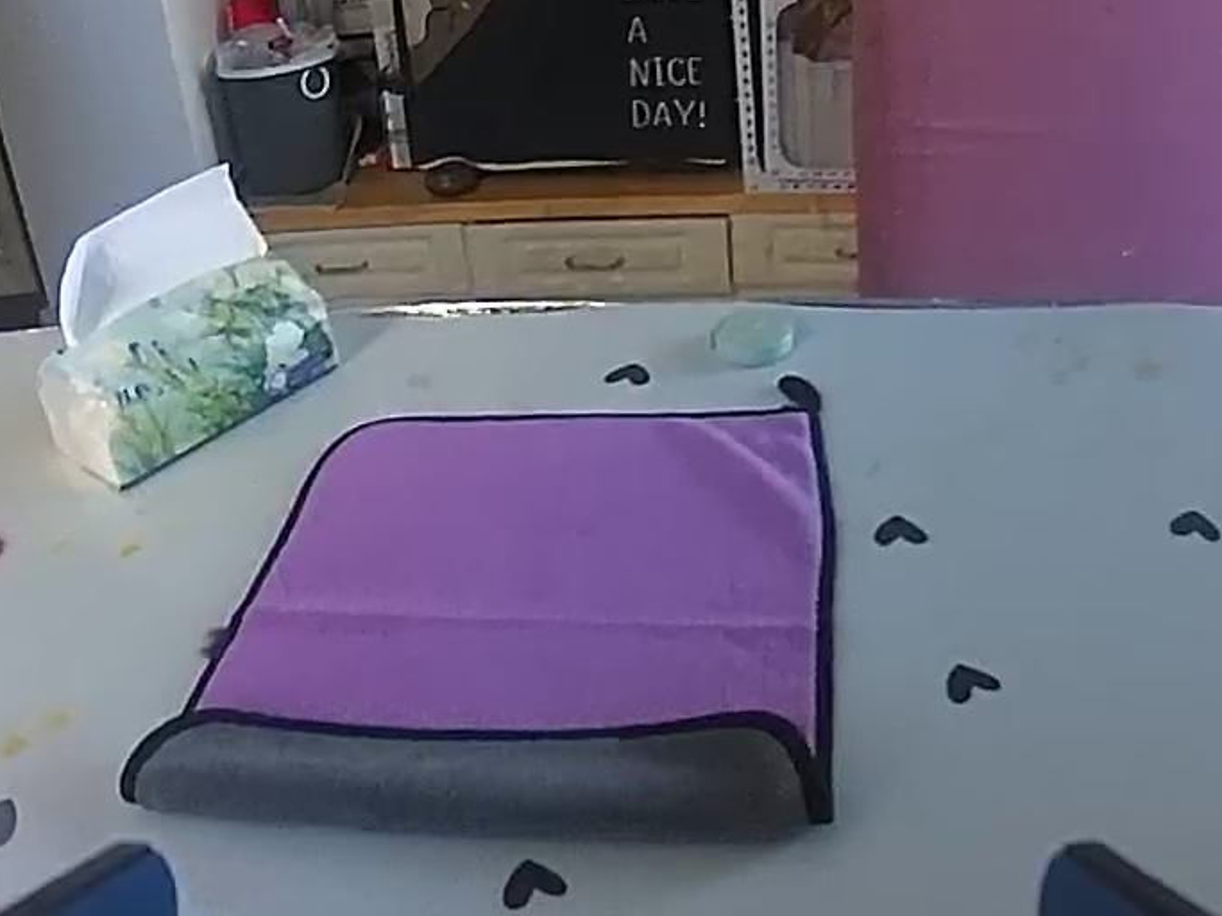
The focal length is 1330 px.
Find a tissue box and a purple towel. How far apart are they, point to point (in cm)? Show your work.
Tissue box: pixel (208, 355), depth ≈ 78.6 cm
Purple towel: pixel (496, 621), depth ≈ 64.1 cm
Difference across the image ≈ 24.4 cm
Depth difference = 78.6 − 64.1 = 14.5 cm
Distance = √(difference across the image² + depth difference²) = √(24.4² + 14.5²) = 28.4 cm
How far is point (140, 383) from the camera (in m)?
0.76
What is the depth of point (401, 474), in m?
0.75
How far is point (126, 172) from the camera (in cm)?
242.9
